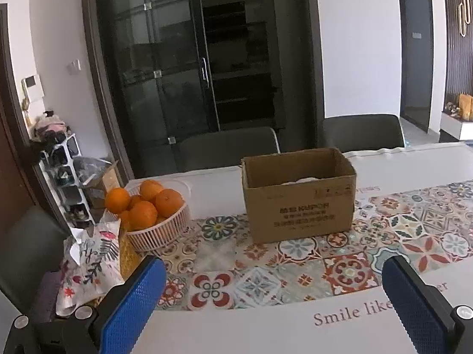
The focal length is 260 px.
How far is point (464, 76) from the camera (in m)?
2.296
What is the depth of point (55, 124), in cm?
139.1
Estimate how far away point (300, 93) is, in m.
1.837
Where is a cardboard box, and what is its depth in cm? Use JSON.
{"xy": [282, 212], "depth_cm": 53.7}
